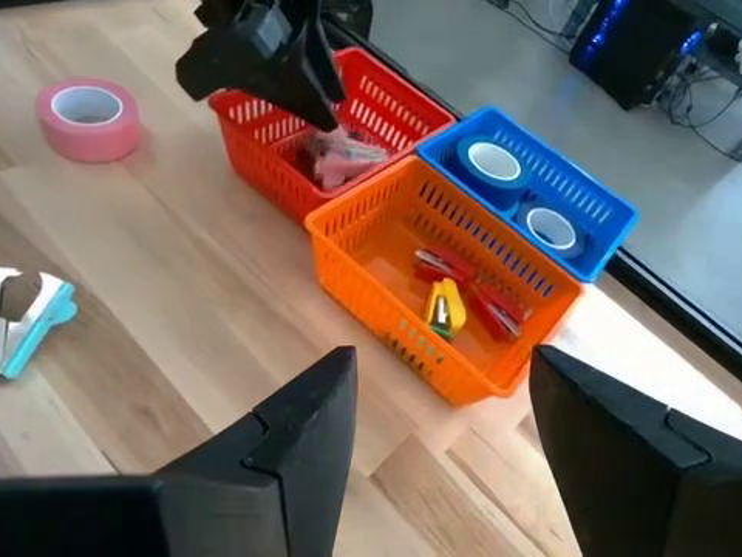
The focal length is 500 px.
- Looking at the fingertips, which is closer: the blue roll @ [492, 172] or the blue staple remover @ [3, 341]?
1: the blue staple remover
2: the blue roll
- 1
